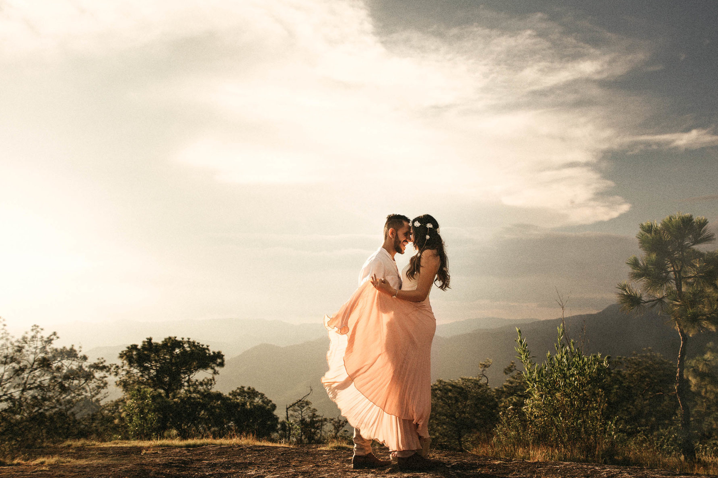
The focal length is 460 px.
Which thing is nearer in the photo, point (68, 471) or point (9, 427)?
point (68, 471)

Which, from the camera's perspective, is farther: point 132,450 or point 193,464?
point 132,450

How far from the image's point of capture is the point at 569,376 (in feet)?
19.6

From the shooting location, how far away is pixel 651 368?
31265 millimetres

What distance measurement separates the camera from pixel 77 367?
85.9ft

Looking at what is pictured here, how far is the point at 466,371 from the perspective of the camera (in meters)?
29.2

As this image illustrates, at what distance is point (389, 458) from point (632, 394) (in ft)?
97.2

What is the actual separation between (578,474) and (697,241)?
82.0 ft

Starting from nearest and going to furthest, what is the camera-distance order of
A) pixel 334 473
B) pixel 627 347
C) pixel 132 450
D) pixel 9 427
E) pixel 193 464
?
pixel 334 473 < pixel 193 464 < pixel 132 450 < pixel 9 427 < pixel 627 347

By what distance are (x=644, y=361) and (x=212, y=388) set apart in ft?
97.1

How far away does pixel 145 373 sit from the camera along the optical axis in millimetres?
24606

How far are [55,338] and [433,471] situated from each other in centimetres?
2690

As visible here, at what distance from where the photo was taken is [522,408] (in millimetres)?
6705

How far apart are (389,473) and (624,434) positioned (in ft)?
14.1

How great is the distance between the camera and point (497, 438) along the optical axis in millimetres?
6716

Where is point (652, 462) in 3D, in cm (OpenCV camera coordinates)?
(332, 252, 494)

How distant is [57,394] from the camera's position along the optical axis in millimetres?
24019

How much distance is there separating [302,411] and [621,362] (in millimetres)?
28036

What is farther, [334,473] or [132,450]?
[132,450]

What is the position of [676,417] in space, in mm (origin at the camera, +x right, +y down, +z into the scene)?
(17943, 10102, 24610)

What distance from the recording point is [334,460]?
5.58 metres

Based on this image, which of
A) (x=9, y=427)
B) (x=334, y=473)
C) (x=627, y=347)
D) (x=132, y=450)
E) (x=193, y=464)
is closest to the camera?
(x=334, y=473)

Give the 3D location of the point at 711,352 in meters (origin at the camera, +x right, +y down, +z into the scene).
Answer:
(20.00, 6.47, 24.58)
